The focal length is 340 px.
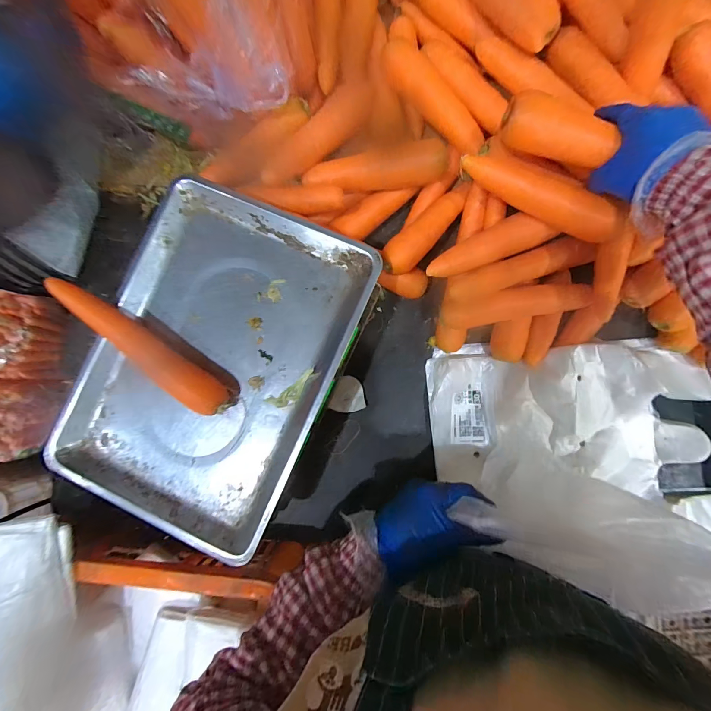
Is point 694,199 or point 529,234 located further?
point 529,234

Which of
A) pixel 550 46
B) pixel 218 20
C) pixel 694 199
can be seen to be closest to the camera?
pixel 694 199

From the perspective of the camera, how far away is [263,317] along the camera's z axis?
367mm

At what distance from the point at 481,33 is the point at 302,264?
347 millimetres

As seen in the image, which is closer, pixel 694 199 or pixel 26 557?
pixel 694 199

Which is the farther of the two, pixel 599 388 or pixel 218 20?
pixel 599 388

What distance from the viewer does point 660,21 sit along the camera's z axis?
1.008 feet

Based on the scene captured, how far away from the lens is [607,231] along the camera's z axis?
1.100 ft

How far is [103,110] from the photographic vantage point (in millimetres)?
372

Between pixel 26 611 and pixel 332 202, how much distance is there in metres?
0.495

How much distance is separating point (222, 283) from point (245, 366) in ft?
0.310

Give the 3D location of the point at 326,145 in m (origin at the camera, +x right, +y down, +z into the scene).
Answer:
(-0.032, -0.236, 0.387)

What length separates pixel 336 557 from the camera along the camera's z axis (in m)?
0.311

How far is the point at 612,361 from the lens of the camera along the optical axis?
392mm

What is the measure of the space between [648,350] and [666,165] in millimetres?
251

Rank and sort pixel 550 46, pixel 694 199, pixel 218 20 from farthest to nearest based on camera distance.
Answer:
1. pixel 550 46
2. pixel 218 20
3. pixel 694 199

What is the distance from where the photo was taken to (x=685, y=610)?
30.3cm

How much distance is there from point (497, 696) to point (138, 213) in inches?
24.37

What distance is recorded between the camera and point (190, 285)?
0.374 meters

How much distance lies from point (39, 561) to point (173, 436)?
0.536 ft

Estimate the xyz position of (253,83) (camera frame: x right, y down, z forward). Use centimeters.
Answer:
(-10.6, -28.5, 36.0)

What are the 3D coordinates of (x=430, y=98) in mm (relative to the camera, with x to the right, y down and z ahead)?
(80, -275, 369)

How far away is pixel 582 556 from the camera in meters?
0.354
